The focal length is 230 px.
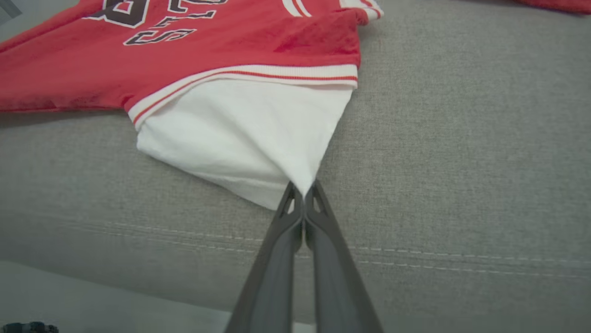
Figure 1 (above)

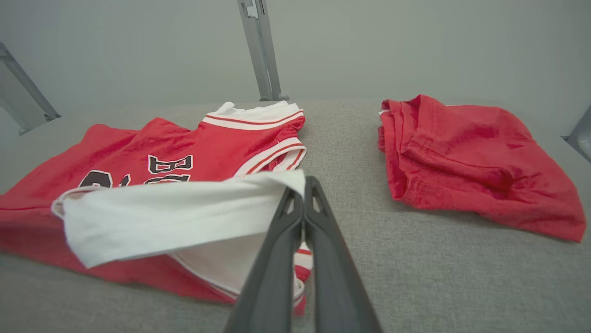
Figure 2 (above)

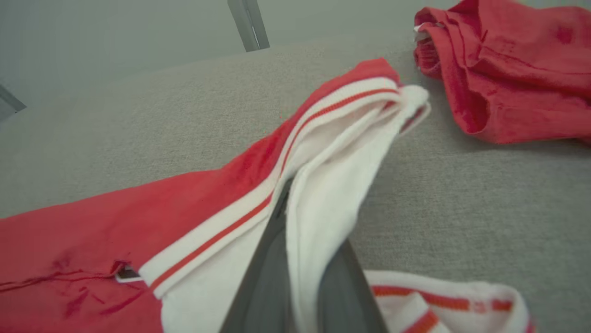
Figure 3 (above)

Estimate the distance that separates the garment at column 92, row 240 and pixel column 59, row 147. 0.199 meters.
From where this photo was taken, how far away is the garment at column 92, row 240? 0.152 meters.
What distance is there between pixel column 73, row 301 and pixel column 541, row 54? 0.328 meters.
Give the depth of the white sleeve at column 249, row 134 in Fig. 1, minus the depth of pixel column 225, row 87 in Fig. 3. -0.142 meters.
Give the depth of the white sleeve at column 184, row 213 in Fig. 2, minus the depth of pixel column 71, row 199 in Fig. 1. -0.034 meters.
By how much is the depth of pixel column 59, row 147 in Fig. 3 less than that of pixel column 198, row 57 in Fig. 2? 0.464 meters.
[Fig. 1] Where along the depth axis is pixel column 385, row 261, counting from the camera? 0.110 meters.
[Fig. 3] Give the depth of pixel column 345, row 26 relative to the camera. 0.608 meters.
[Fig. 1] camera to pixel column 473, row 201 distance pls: 0.114 meters.
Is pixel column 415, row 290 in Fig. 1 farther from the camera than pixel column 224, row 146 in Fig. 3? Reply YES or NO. NO.
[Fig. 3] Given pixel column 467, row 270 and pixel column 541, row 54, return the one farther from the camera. Pixel column 541, row 54.
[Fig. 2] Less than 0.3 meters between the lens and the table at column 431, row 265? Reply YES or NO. YES.
